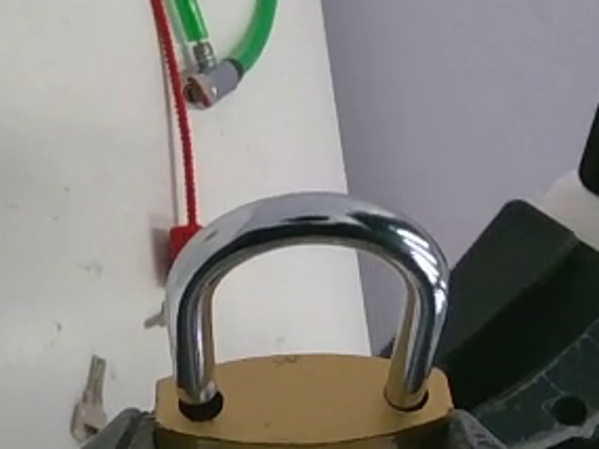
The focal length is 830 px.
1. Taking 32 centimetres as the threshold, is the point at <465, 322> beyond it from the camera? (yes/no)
no
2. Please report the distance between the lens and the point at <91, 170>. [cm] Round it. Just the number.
39
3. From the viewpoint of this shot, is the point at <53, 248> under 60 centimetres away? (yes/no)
yes
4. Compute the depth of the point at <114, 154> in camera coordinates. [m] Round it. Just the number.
0.41
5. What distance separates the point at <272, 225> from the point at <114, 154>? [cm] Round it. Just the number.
32
